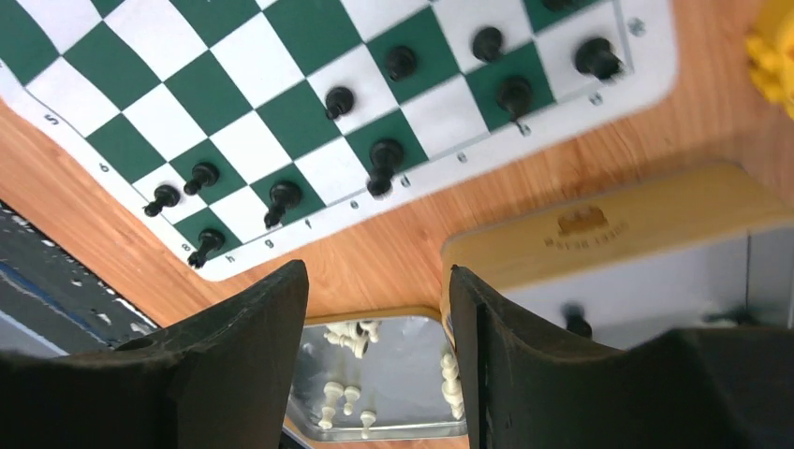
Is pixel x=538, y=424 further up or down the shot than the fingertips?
down
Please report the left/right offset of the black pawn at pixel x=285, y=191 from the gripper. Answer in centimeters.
6.2 centimeters to the left
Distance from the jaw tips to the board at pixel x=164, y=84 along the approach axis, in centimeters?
12.0 centimeters
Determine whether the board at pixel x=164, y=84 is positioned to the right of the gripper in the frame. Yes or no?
no
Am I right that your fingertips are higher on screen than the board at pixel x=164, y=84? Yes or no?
no
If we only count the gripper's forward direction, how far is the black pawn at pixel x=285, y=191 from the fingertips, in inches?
3.7 inches
